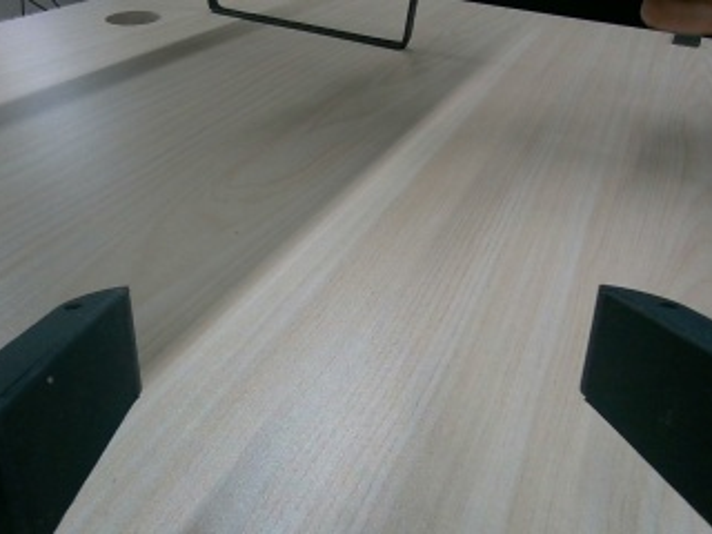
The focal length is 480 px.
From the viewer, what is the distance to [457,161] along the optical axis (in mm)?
317

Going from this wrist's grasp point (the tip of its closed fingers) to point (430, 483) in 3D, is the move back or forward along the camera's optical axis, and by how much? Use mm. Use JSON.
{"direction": "forward", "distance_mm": 43}

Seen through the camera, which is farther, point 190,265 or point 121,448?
point 190,265

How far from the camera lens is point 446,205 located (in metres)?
0.278

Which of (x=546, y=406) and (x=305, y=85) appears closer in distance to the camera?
(x=546, y=406)

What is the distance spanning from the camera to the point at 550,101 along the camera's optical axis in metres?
0.404

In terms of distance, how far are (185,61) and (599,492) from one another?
1.414 feet

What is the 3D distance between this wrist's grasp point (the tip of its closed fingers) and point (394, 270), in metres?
0.120

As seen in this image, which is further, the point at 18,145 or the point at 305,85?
the point at 305,85

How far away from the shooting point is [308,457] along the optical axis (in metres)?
0.159

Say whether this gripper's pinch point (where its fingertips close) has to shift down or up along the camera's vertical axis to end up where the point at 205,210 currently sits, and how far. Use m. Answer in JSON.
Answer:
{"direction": "up", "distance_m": 0.038}

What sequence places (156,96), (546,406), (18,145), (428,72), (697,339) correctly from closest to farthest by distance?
(697,339) → (546,406) → (18,145) → (156,96) → (428,72)

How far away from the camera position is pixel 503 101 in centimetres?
39.8

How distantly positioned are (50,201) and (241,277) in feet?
0.410

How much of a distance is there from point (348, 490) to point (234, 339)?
0.243ft

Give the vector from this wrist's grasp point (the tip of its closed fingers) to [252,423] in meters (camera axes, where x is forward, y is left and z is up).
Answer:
(0.052, 0.037, -0.047)

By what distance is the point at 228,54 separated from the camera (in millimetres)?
439

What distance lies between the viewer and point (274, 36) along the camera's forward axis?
0.484m

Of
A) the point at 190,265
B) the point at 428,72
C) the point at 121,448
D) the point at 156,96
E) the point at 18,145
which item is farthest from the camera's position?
the point at 428,72

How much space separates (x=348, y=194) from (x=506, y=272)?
9.7cm

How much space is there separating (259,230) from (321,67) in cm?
24.2

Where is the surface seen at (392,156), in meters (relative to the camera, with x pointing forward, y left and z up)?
(0.316, -0.023, 0.071)

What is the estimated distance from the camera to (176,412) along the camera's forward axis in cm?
16.5

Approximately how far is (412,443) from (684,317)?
0.337 feet

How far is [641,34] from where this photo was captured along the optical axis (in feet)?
1.868

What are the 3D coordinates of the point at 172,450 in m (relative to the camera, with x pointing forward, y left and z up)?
(0.155, 0.061, -0.061)

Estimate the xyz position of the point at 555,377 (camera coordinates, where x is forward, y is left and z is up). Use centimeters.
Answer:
(19.3, -7.7, -4.3)
